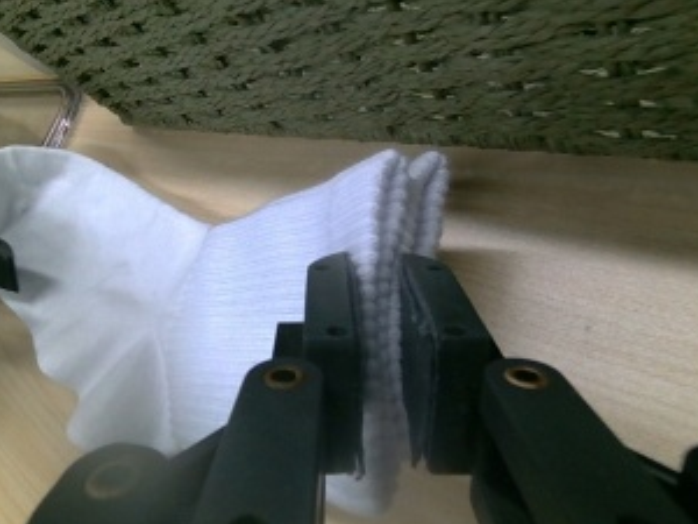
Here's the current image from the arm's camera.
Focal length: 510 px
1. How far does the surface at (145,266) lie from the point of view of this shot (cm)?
Approximately 20.9 centimetres.
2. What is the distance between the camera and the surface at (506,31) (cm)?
10.7 centimetres or so.
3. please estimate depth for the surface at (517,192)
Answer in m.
It's 0.144 metres away.
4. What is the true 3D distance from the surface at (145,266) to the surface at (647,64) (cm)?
approx 18.5 centimetres
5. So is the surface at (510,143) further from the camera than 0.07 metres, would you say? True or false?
True.
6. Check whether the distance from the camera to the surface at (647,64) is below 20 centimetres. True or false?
True.
